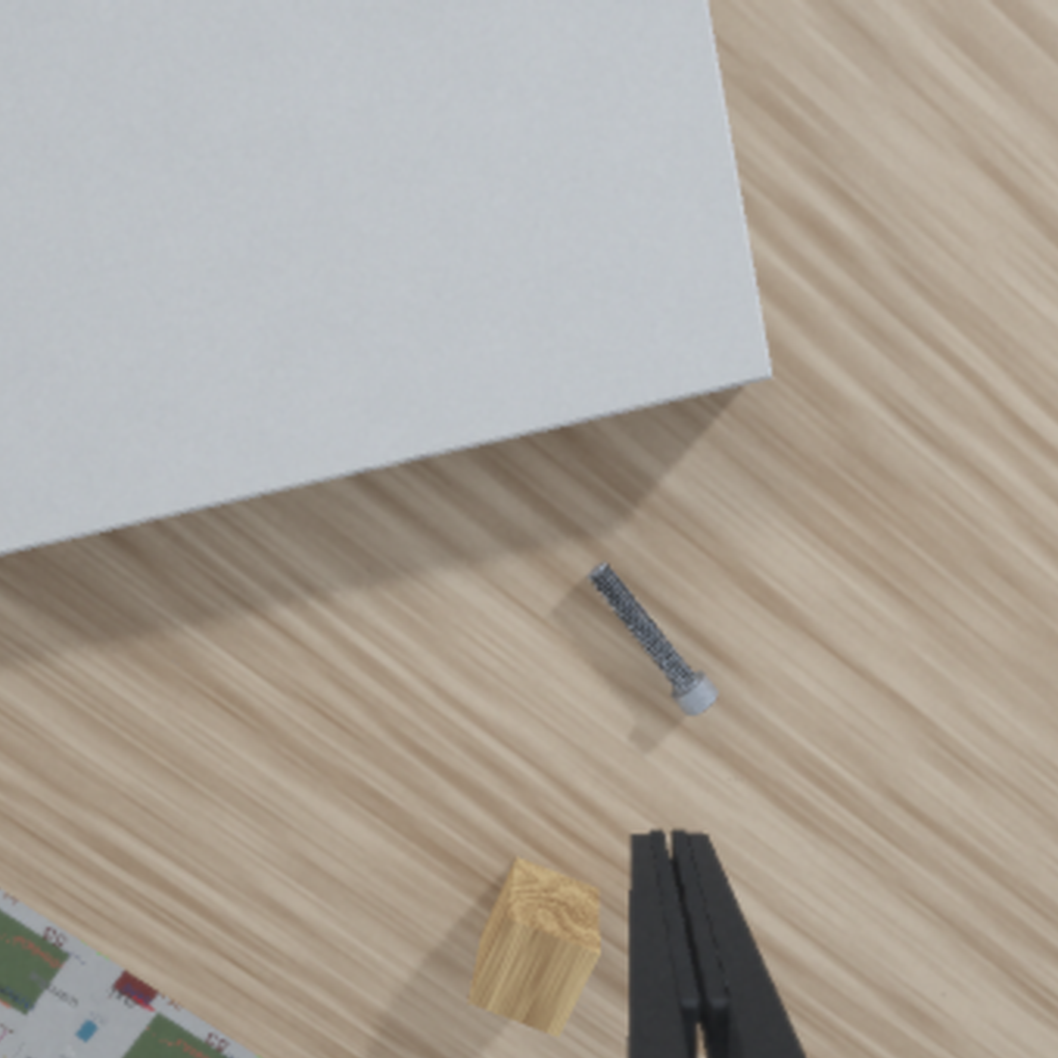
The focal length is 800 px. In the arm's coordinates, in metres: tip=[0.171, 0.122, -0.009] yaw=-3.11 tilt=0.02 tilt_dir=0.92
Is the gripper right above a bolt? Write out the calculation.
Bolt: at (655, 645)
Where the gripper would land: (643, 710)
Offset right in the picture: about 0.003 m
Offset up in the picture: about 0.018 m
Picture right, in the arm's axes = (cos(yaw), sin(yaw)) = (cos(-3.11), sin(-3.11)) = (-1.000, -0.032)
Picture up, in the arm's axes = (-sin(yaw), cos(yaw)) = (0.032, -1.000)
Move = offset right * picture right + offset up * picture up = 0.003 * (-1.000, -0.032) + 0.018 * (0.032, -1.000) = (-0.002, -0.018) m
Target = tip + move = (0.171, 0.122) + (-0.002, -0.018) = (0.169, 0.104) m
Length of the move = sqrt((-0.002)^2 + (-0.018)^2) = 0.018 m
Lined up (within 0.02 m)? 0.018 < 0.02, so yes
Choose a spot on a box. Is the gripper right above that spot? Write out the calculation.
Box: at (194, 241)
Where the gripper would land: (643, 710)
Offset right in the picture: about -0.084 m
Offset up in the picture: about 0.101 m
Picture right, in the arm's axes = (cos(yaw), sin(yaw)) = (cos(-3.11), sin(-3.11)) = (-1.000, -0.032)
Picture up, in the arm's axes = (-sin(yaw), cos(yaw)) = (0.032, -1.000)
Move = offset right * picture right + offset up * picture up = -0.084 * (-1.000, -0.032) + 0.101 * (0.032, -1.000) = (0.087, -0.098) m
Target = tip + move = (0.171, 0.122) + (0.087, -0.098) = (0.258, 0.024) m
Length of the move = sqrt(0.087^2 + (-0.098)^2) = 0.131 m
Lined up (within 0.02 m)? 0.131 >= 0.02, so no
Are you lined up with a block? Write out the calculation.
Block: at (536, 947)
Where the gripper would land: (643, 710)
Offset right in the picture: about -0.024 m
Offset up in the picture: about -0.045 m
Picture right, in the arm's axes = (cos(yaw), sin(yaw)) = (cos(-3.11), sin(-3.11)) = (-1.000, -0.032)
Picture up, in the arm's axes = (-sin(yaw), cos(yaw)) = (0.032, -1.000)
Move = offset right * picture right + offset up * picture up = -0.024 * (-1.000, -0.032) + (-0.045) * (0.032, -1.000) = (0.023, 0.046) m
Target = tip + move = (0.171, 0.122) + (0.023, 0.046) = (0.194, 0.168) m
Length of the move = sqrt(0.023^2 + 0.046^2) = 0.051 m
Lined up (within 0.02 m)? 0.051 >= 0.02, so no
